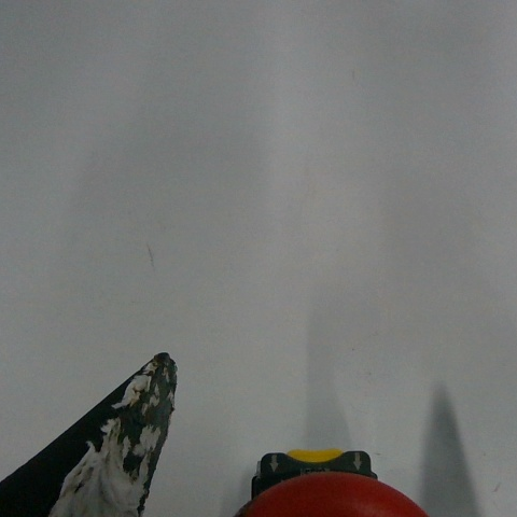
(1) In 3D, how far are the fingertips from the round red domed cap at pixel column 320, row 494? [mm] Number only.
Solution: 32
